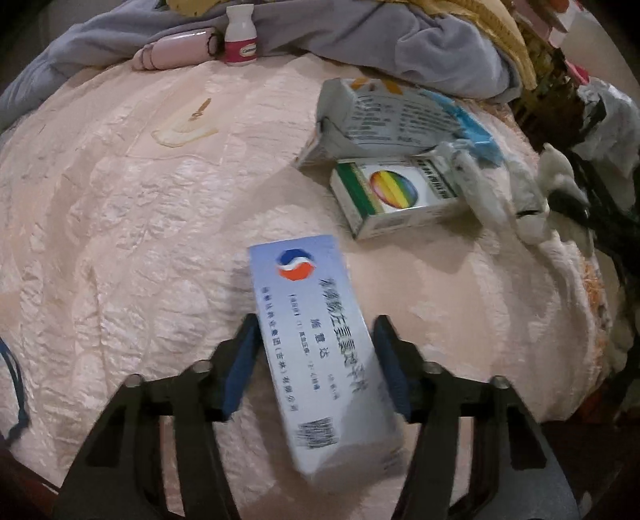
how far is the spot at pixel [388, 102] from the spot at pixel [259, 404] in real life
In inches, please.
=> around 7.5 in
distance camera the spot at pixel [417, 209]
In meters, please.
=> around 0.147 m
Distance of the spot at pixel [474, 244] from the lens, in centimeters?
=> around 16.8 cm
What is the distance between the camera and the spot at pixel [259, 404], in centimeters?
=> around 9.9 cm
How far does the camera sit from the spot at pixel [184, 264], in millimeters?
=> around 131 mm
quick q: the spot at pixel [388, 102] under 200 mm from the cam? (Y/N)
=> Y
